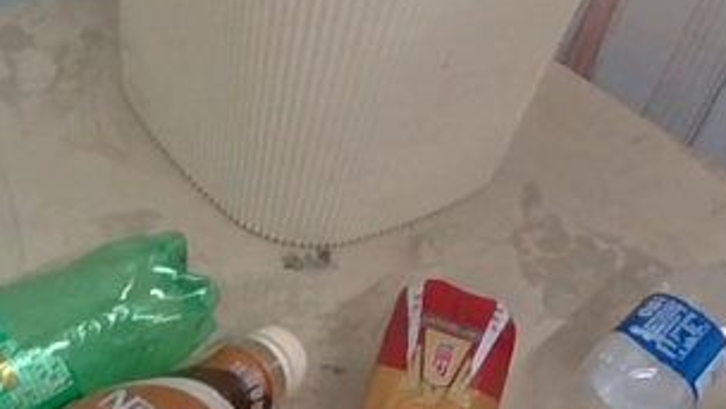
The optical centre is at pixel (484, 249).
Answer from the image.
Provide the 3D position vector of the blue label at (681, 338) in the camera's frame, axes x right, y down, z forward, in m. (0.097, 0.043, 0.459)
